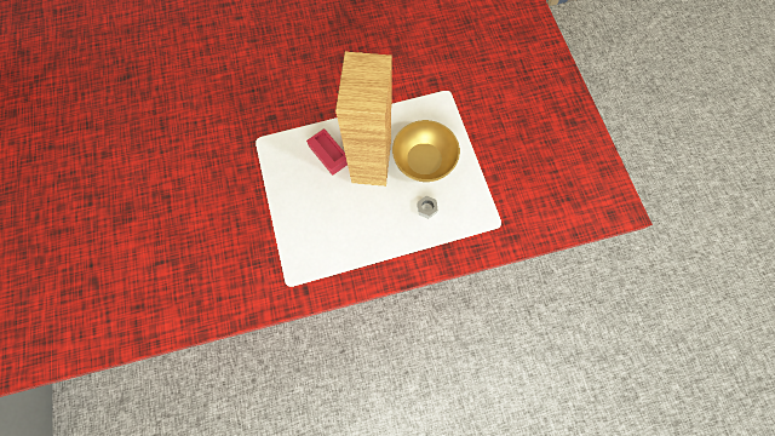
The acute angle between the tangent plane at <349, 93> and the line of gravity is 90°.
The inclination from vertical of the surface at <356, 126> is 0°.
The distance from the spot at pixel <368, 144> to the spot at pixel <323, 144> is 17.7 cm.
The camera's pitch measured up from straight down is 18°.
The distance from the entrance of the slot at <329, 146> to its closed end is 0.9 cm.
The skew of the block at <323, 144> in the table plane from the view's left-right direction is 52°.
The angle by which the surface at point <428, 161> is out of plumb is 90°.
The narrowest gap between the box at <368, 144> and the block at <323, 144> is 0.8 cm.
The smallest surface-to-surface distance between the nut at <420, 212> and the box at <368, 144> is 6.4 cm.
